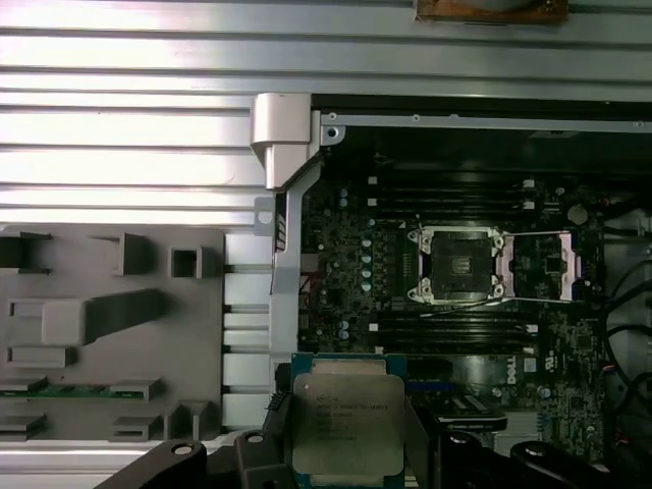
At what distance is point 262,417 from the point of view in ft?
1.31

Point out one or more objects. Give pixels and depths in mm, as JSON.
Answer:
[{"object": "cpu", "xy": [346, 420], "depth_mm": 153}]

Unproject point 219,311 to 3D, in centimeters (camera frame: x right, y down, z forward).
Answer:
(-10.3, 6.0, 39.6)

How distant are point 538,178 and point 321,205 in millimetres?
215

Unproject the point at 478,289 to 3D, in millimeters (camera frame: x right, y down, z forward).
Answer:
(147, 38, 385)

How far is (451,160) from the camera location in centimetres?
36.0

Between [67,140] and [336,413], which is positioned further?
[67,140]

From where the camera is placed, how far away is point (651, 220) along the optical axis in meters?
0.41

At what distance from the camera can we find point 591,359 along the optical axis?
0.39m

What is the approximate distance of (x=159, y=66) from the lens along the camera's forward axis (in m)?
0.41

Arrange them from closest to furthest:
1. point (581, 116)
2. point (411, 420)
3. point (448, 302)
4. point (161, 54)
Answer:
1. point (411, 420)
2. point (581, 116)
3. point (448, 302)
4. point (161, 54)

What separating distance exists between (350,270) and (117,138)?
0.888 feet

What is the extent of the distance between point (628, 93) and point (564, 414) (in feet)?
1.10

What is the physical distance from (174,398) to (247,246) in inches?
6.47

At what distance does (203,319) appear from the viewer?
0.40m

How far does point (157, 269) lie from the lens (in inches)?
15.56

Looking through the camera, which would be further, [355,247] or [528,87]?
[528,87]

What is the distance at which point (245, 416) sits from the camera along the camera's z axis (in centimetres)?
39.8
